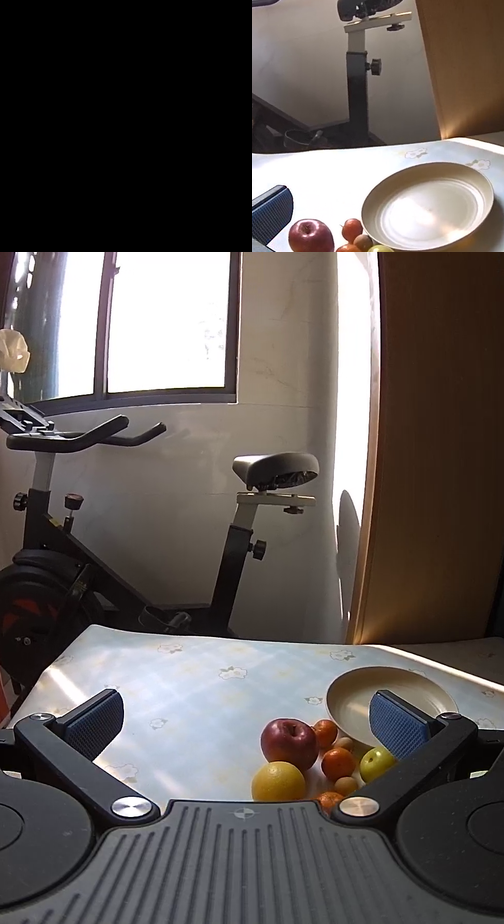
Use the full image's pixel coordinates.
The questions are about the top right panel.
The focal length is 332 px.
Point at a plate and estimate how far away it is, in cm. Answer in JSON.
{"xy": [477, 190], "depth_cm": 47.3}
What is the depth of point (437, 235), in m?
0.422
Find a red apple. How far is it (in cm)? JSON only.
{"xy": [310, 237], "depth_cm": 39.7}
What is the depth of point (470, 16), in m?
0.592
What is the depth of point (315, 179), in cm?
63.0
